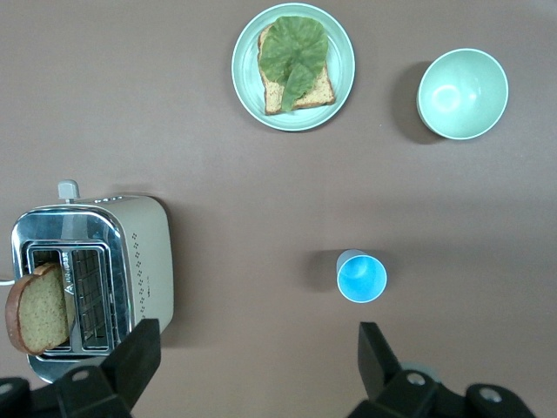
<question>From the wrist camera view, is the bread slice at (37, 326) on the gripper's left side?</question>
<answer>yes</answer>
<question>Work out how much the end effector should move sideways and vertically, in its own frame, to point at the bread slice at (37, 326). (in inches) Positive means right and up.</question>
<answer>(-11.7, -4.1)</answer>
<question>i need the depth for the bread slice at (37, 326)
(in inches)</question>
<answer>16.6</answer>
